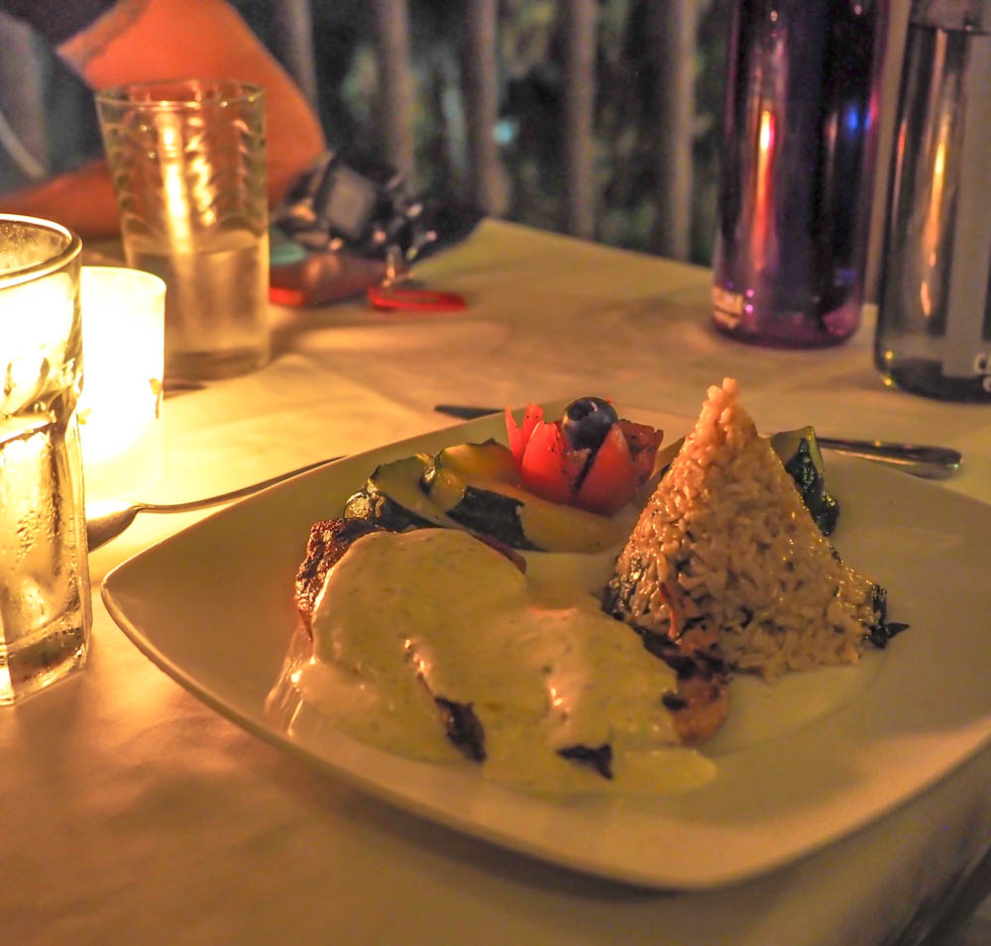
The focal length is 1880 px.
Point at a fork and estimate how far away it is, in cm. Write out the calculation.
Location: (130, 512)
Endpoints: (86, 532), (338, 459)
Size in the image = √((338 - 86)² + (532 - 459)²) = 262 px
Real size ≈ 9.2 cm
Depth = focal length × real size / size in the image = 1880 × 9.2 / 262 = 66.0 cm
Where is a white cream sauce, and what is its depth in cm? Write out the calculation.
Location: (490, 666)
Endpoints: (317, 600), (713, 770)
Size in the image = √((713 - 317)² + (770 - 600)²) = 431 px
Real size ≈ 12.2 cm
Depth = focal length × real size / size in the image = 1880 × 12.2 / 431 = 53.2 cm
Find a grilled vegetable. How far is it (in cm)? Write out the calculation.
Location: (508, 504)
Endpoints: (425, 467), (615, 544)
Size in the image = √((615 - 425)² + (544 - 467)²) = 205 px
Real size ≈ 6.9 cm
Depth = focal length × real size / size in the image = 1880 × 6.9 / 205 = 63.3 cm
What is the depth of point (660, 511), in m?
0.593
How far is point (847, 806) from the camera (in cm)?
49.6
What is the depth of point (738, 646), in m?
0.562
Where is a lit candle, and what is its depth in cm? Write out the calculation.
Location: (120, 381)
Endpoints: (118, 502), (124, 268)
Size in the image = √((124 - 118)² + (502 - 268)²) = 234 px
Real size ≈ 8.8 cm
Depth = focal length × real size / size in the image = 1880 × 8.8 / 234 = 70.7 cm
